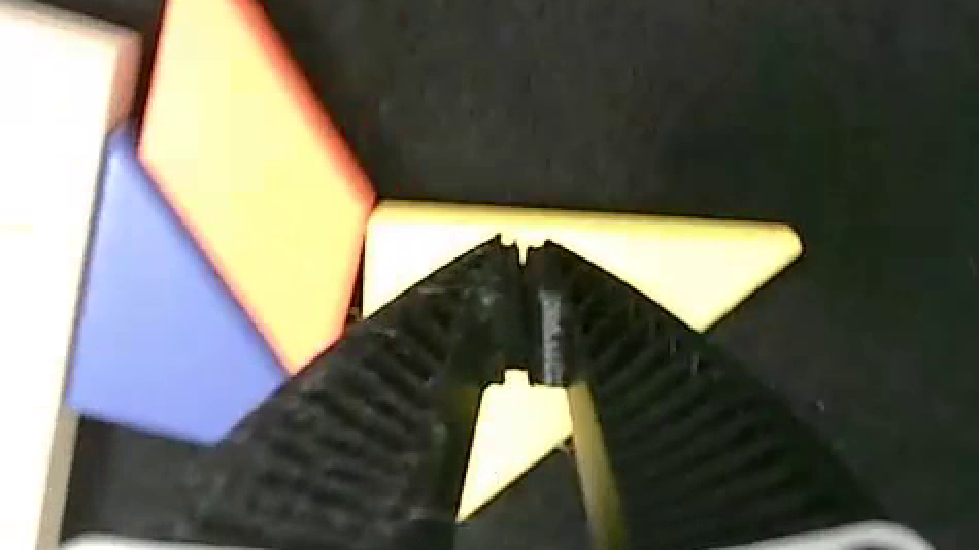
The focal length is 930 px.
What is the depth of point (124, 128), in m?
0.15
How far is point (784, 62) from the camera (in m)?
0.15
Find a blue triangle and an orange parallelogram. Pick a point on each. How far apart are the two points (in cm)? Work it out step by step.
Blue triangle: pixel (161, 326), depth ≈ 15.8 cm
Orange parallelogram: pixel (244, 147), depth ≈ 15.1 cm
Gap in the image plane ≈ 3.4 cm
Depth gap = 15.8 - 15.1 = 0.7 cm
Straight-line distance = √(gap in the image plane² + depth gap²) = √(3.4² + 0.7²) = 3.5 cm
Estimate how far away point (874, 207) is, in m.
0.16
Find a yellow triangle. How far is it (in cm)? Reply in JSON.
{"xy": [648, 260], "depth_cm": 15.9}
